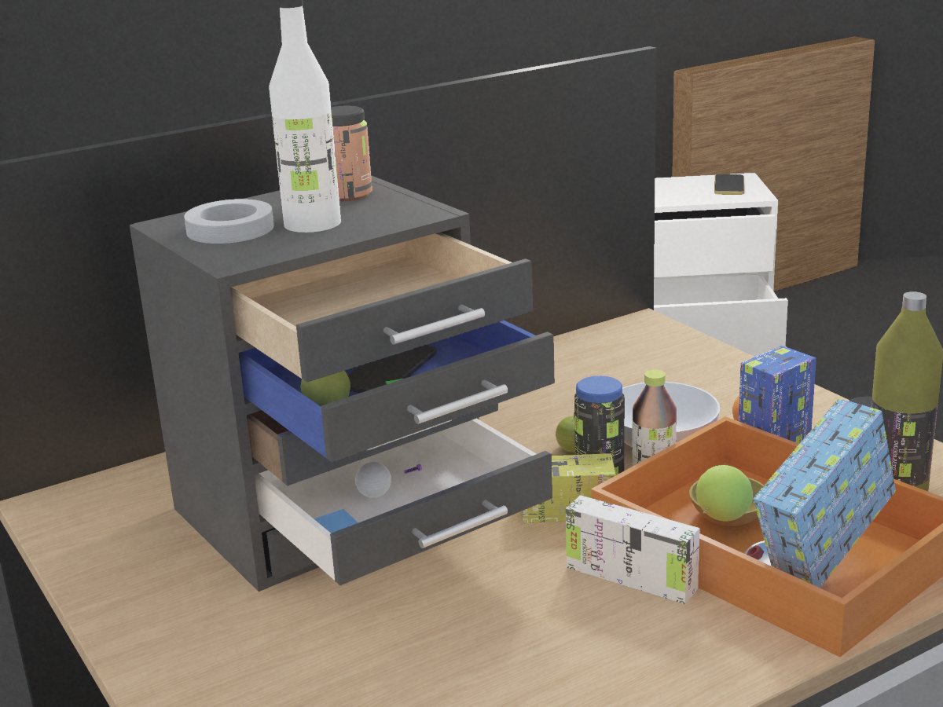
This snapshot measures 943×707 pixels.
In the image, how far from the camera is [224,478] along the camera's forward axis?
5.681 ft

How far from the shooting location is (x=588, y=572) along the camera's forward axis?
1.74 meters

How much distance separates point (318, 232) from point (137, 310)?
1.484 ft

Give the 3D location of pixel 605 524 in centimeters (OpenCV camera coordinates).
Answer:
(17.4, 22.2, 169.4)

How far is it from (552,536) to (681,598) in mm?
233

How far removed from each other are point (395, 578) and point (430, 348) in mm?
313

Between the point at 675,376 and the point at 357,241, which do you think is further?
the point at 675,376

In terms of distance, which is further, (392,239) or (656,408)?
(656,408)

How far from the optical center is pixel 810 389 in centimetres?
196.3

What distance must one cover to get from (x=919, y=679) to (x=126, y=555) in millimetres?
1071

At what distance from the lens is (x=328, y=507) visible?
5.680 feet

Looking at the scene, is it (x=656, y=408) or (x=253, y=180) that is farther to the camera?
(x=253, y=180)

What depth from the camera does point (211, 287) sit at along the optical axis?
5.195 feet

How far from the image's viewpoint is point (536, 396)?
2250mm

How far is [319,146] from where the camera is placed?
167.2 cm

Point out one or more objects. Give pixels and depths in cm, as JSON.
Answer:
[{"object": "bottle", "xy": [909, 390], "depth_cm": 177.7}]

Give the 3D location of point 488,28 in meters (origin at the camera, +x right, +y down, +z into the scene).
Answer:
(0.059, -1.132, 4.550)

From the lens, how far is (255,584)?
1742 mm
